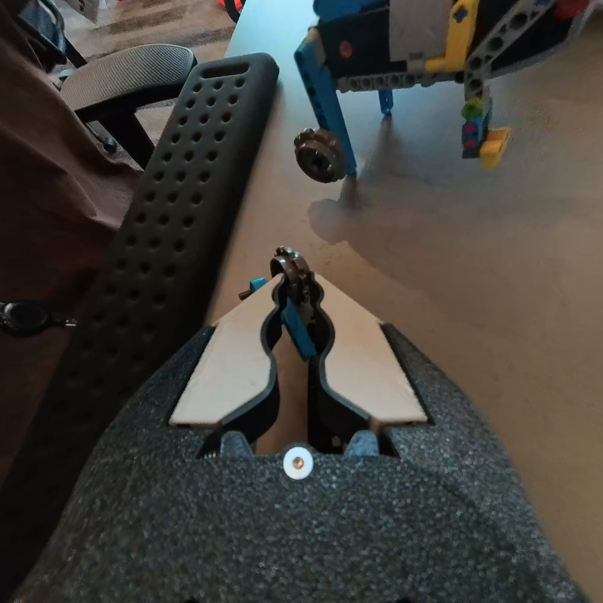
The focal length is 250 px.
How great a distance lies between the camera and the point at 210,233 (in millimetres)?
197

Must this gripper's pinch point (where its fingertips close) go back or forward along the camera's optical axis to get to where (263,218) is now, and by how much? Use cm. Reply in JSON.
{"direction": "forward", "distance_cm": 5.8}

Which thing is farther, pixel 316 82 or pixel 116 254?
pixel 116 254

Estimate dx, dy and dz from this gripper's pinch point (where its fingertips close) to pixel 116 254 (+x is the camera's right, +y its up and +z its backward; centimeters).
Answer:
(-14.9, 2.3, -5.3)

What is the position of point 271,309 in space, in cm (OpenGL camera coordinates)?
(-1.2, -0.3, -10.3)

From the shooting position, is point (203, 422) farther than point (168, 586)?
Yes

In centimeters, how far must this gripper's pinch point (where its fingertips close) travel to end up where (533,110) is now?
20.8

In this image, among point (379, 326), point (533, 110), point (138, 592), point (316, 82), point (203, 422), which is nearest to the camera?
point (138, 592)

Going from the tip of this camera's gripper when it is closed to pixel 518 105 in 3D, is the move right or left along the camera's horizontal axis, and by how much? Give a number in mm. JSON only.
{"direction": "right", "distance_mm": 159}

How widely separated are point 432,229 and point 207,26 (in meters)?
2.42

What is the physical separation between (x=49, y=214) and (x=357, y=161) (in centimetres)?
26.4

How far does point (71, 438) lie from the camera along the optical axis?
16.5 cm

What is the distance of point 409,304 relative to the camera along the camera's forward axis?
0.16 m

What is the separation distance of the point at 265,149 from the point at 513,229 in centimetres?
20.6

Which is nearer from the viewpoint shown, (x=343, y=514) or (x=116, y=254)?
(x=343, y=514)

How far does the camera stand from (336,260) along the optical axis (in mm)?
183

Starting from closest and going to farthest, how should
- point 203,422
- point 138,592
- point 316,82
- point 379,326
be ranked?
point 138,592 → point 203,422 → point 379,326 → point 316,82

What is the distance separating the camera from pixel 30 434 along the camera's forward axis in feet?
0.57

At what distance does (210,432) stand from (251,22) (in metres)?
0.44

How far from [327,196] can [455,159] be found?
0.312 feet

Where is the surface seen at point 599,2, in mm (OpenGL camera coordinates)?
(203, 204, -173)

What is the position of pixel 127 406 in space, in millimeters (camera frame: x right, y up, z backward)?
(-46, -28, -67)

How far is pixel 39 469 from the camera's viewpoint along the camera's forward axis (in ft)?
0.54

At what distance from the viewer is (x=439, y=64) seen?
10.9cm

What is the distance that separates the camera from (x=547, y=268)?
148 millimetres

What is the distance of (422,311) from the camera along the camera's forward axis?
0.16 metres
